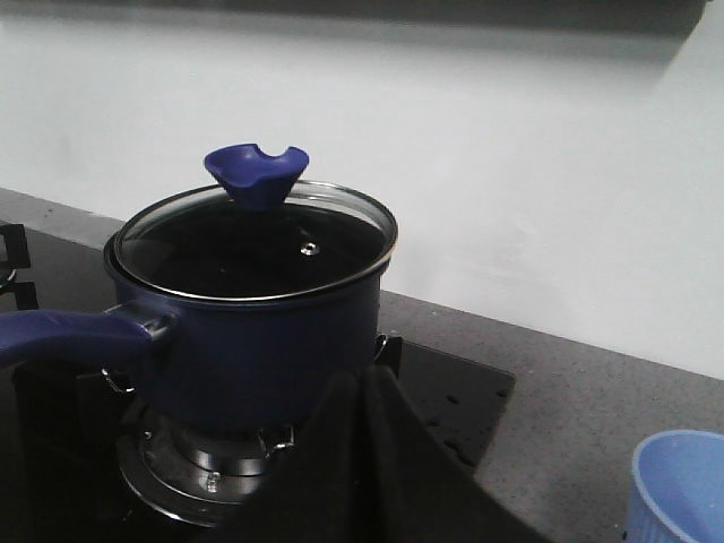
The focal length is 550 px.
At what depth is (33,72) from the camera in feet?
2.497

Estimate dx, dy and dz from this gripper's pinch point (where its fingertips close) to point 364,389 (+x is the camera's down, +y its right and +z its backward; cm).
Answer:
(-0.8, -0.1, 1.6)

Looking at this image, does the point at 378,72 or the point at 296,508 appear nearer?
the point at 296,508

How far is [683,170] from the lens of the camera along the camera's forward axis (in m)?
0.474

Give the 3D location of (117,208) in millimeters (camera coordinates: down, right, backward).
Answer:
(-71, -348, -778)

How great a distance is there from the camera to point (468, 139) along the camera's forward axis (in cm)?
53.9

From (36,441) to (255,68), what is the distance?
0.420 meters

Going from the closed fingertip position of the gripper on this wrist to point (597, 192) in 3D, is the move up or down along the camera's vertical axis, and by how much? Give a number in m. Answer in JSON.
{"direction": "up", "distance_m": 0.093}

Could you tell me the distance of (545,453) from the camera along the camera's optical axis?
405 mm

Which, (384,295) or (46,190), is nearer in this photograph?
(384,295)

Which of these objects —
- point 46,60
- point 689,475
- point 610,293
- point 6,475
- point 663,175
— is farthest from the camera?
point 46,60

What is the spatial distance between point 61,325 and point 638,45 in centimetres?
46.4

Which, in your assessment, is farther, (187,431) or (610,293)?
(610,293)

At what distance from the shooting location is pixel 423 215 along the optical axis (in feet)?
1.920

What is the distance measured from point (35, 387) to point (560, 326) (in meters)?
0.473

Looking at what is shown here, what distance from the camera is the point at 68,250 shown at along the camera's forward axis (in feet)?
2.232

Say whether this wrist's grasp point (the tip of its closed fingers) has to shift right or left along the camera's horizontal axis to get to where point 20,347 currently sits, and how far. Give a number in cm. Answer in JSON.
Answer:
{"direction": "left", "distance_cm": 13.3}

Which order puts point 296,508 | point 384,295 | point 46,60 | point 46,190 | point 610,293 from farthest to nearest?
point 46,190
point 46,60
point 384,295
point 610,293
point 296,508

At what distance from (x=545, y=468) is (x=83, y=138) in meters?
0.705

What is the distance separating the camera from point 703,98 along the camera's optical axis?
45.2 cm

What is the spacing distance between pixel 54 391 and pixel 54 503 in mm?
122

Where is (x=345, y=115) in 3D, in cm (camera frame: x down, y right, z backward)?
(-15.2, -2.2, -58.6)

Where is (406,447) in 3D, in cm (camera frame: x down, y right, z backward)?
(2.8, 0.6, -8.2)

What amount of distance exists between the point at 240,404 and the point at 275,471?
22.8 centimetres

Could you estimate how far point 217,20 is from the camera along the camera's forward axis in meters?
0.614

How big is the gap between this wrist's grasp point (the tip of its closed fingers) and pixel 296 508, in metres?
0.051

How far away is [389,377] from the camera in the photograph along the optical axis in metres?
0.108
